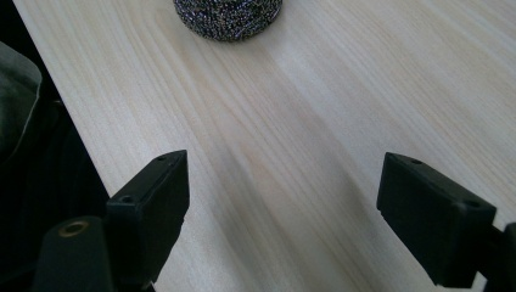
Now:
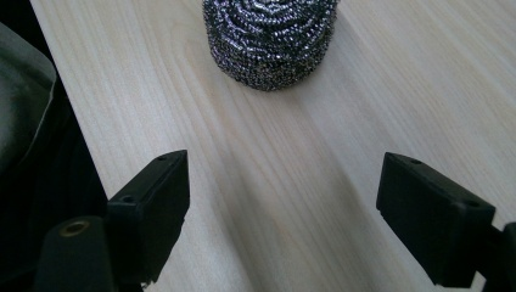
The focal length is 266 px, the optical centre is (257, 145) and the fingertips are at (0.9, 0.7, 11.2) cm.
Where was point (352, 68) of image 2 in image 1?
[309, 15]
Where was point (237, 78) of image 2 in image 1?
[203, 32]
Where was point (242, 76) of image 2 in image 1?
[206, 26]
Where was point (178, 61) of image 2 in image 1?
[149, 28]
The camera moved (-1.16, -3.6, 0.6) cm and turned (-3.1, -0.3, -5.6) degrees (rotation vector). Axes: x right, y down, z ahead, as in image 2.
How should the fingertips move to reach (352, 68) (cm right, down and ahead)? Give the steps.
In image 1: (309, 15)
Lens distortion: small
Without the rotation = (309, 15) rotated by (3.1, 0.3, 5.6) degrees = (325, 3)
Shift in y = 3 − 68 = -65 px
Pixels from centre = 3 − 145 = -142 px
Depth = (focal length × move down − pixels from centre × move ahead) / shift = (266 × (-3.6) − (-142) × 0.6) / (-65) = (-957.6 − (-85.2)) / (-65) = -872.4 / (-65) = 13.4 cm
Right of the camera = (x − centre x) × depth / focal length = (352 − 257) × 13.4 / 266 = 4.8 cm
Down from the camera = (y − centre y) × depth / focal length = (68 − 145) × 13.4 / 266 = -3.9 cm
Offset = (right, down, depth) − fingertips = (4.8, -3.9, 13.4) − (0.9, 0.7, 11.2) = (3.9, -4.6, 2.2) cm
Between the fingers? no
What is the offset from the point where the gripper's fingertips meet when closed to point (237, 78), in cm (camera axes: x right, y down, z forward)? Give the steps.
In image 1: (203, 32)
Lens distortion: small
Without the rotation = (203, 32) rotated by (3.1, 0.3, 5.6) degrees = (215, 10)
Shift in y = 10 − 78 = -68 px
Pixels from centre = 10 − 145 = -135 px
Depth = (focal length × move down − pixels from centre × move ahead) / shift = (266 × (-3.6) − (-135) × 0.6) / (-68) = (-957.6 − (-81)) / (-68) = -876.6 / (-68) = 12.9 cm
Right of the camera = (x − centre x) × depth / focal length = (237 − 257) × 12.9 / 266 = -1.0 cm
Down from the camera = (y − centre y) × depth / focal length = (78 − 145) × 12.9 / 266 = -3.2 cm
Offset = (right, down, depth) − fingertips = (-1.0, -3.2, 12.9) − (0.9, 0.7, 11.2) = (-1.9, -3.9, 1.7) cm
Between the fingers? no
